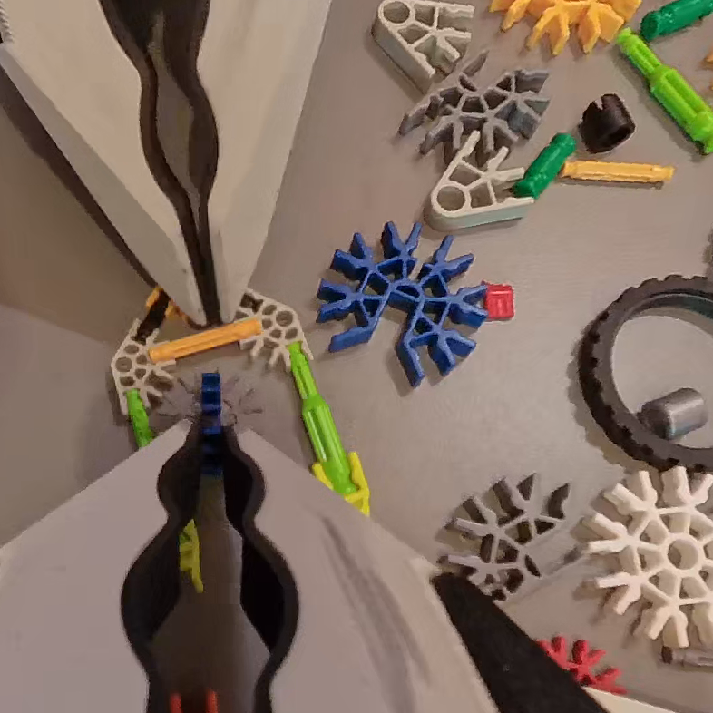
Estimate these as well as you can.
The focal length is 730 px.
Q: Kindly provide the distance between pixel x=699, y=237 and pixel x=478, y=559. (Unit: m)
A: 0.098 m
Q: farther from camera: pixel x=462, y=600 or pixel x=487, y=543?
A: pixel x=487, y=543
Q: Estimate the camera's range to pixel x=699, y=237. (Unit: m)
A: 0.202 m
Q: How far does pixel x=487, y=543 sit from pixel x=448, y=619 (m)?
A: 0.074 m
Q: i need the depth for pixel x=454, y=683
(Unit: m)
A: 0.077 m
